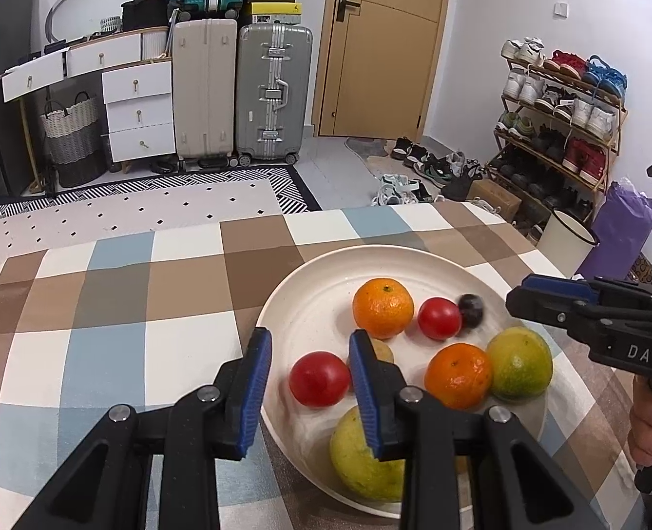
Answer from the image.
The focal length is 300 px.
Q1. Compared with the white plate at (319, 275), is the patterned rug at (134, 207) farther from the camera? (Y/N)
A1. Y

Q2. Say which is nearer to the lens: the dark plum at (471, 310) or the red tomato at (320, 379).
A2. The red tomato

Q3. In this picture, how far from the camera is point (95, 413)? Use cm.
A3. Approximately 12 cm

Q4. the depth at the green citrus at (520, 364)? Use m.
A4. Approximately 0.14 m

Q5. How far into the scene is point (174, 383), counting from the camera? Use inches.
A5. Approximately 6 in

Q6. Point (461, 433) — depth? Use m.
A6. Approximately 0.07 m

